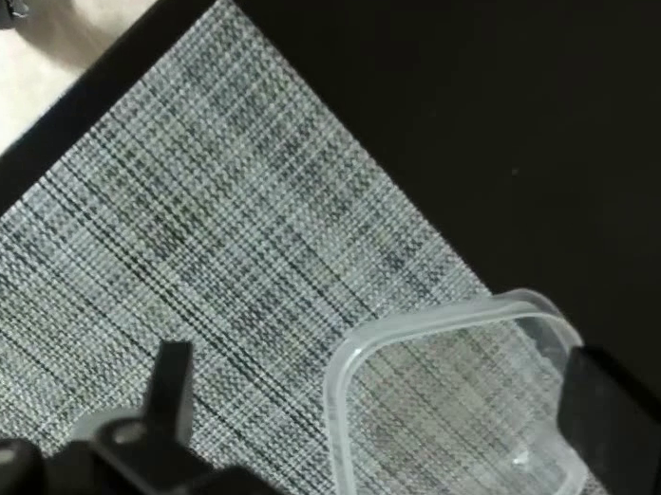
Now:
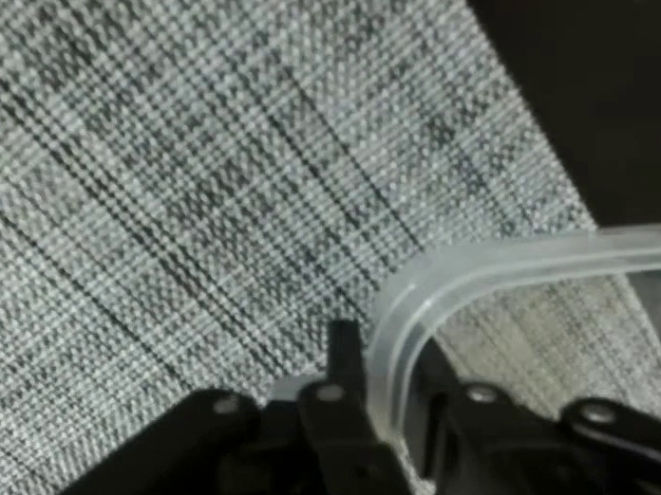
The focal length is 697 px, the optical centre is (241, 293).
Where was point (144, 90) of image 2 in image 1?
[215, 254]
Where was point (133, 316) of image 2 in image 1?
[212, 397]
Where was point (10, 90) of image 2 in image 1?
[137, 262]
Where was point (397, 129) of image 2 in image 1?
[368, 262]
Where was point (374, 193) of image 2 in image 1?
[359, 303]
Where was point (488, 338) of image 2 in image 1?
[450, 393]
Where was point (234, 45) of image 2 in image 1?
[265, 224]
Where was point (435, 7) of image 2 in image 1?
[380, 192]
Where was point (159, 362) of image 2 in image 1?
[230, 429]
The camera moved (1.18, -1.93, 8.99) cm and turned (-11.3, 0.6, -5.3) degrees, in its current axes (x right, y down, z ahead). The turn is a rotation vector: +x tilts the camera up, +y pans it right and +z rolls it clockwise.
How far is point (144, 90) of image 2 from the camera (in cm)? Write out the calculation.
Match in image 1: (215, 254)
Lens distortion: small
With the camera's turn undone = (215, 254) rotated by (11.3, -0.6, 5.3) degrees = (217, 110)
Shift in x = 217 - 144 = 73 px
Pixels from centre = 217 - 241 = -24 px
Depth = (focal length × move right - pixels from centre × move ahead) / shift = (697 × 1.18 - (-24) × 8.99) / 73 = (822.46 - (-215.76)) / 73 = 1038.22 / 73 = 14.2 cm
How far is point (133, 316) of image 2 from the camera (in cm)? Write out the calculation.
Match in image 1: (212, 397)
Lens distortion: small
With the camera's turn undone = (212, 397) rotated by (11.3, -0.6, 5.3) degrees = (202, 256)
Shift in x = 202 - 133 = 69 px
Pixels from centre = 202 - 241 = -39 px
Depth = (focal length × move right - pixels from centre × move ahead) / shift = (697 × 1.18 - (-39) × 8.99) / 69 = (822.46 - (-350.61)) / 69 = 1173.07 / 69 = 17.0 cm
